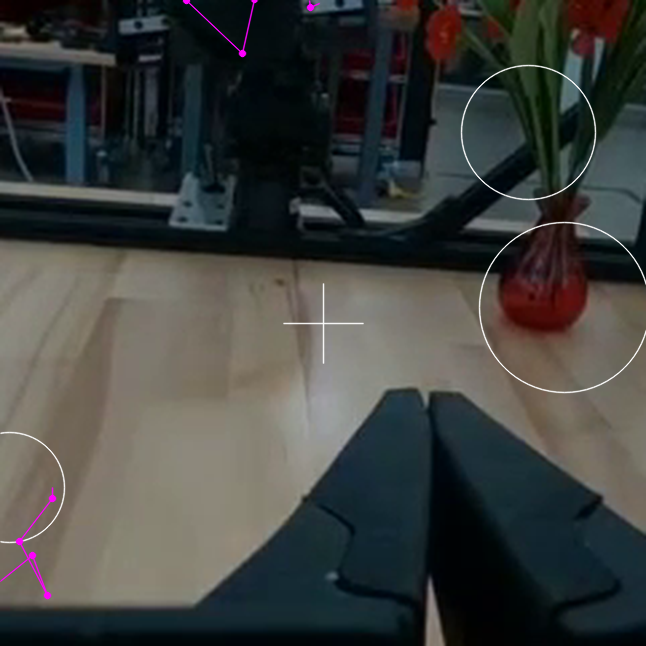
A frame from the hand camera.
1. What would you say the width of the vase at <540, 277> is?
approx. 55 mm
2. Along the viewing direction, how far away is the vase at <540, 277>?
approx. 663 mm
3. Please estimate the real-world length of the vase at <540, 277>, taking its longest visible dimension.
approx. 93 mm
